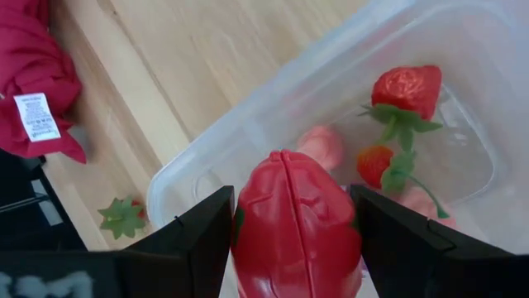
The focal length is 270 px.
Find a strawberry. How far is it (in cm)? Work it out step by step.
Location: (407, 88)
Edge pixels: (379, 79), (438, 95)
Size in the image = √((438 - 379)² + (95 - 79)²) = 61 px
True size ≈ 2.8 cm
Depth = focal length × true size / size in the image = 270 × 2.8 / 61 = 12.4 cm
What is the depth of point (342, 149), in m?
0.172
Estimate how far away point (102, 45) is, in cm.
24.8
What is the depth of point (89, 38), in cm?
25.4
